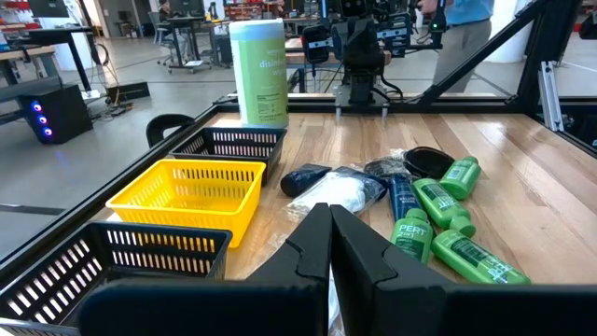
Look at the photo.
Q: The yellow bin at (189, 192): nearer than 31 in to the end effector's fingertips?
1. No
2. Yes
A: 2. Yes
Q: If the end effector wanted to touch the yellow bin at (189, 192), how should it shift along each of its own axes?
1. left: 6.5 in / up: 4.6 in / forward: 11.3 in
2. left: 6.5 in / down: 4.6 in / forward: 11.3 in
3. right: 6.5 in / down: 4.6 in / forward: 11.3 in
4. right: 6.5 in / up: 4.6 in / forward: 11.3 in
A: 2. left: 6.5 in / down: 4.6 in / forward: 11.3 in
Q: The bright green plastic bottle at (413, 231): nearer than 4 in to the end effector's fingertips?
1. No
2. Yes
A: 1. No
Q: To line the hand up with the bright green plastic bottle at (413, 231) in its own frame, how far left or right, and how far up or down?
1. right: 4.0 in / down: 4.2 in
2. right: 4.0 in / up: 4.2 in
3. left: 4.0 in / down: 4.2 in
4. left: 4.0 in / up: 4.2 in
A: 1. right: 4.0 in / down: 4.2 in
